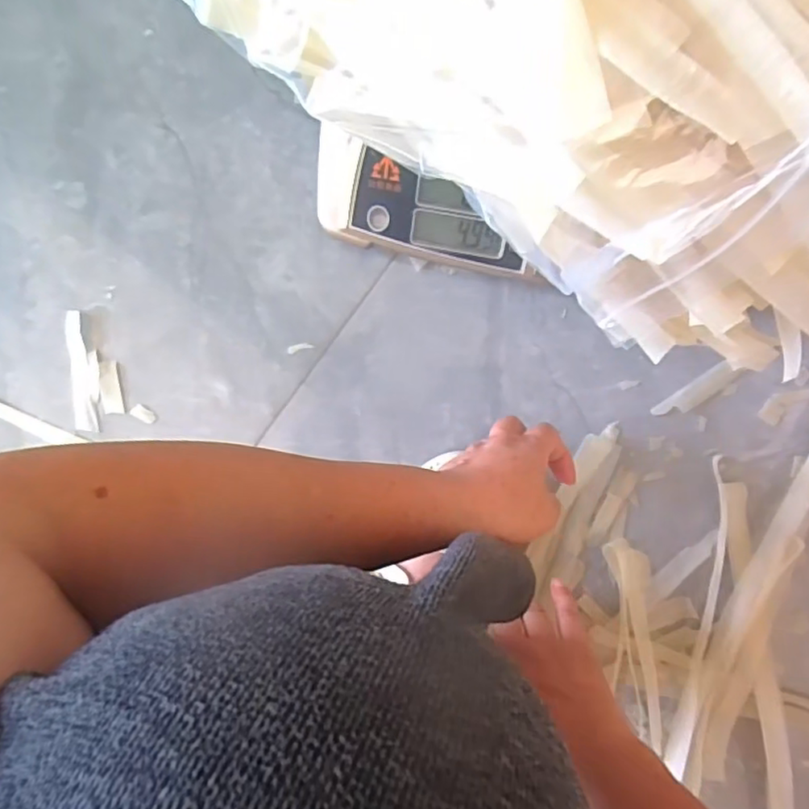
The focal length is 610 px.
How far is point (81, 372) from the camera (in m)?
0.533
